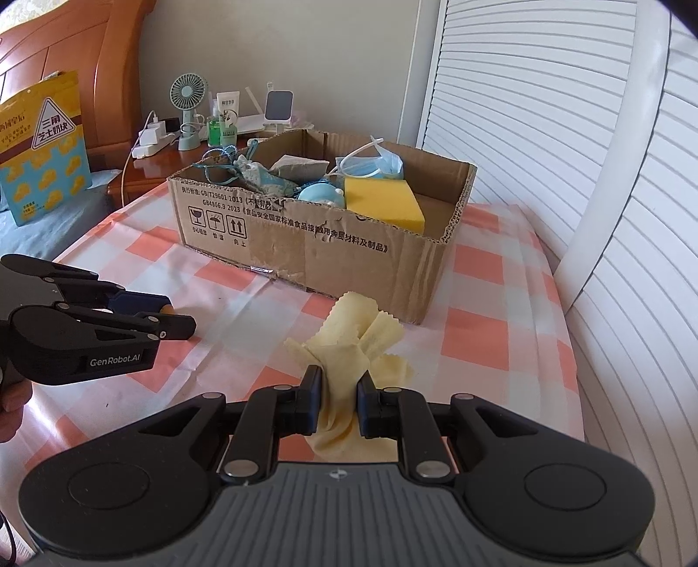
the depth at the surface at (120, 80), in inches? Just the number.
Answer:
22.1
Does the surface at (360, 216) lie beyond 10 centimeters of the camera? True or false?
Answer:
true
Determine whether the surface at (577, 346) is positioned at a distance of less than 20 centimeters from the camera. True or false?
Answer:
false
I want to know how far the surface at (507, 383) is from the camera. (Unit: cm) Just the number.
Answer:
21.1
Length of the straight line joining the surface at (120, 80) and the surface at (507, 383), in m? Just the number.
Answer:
1.008
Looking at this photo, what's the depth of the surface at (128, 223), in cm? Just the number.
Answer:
33.6
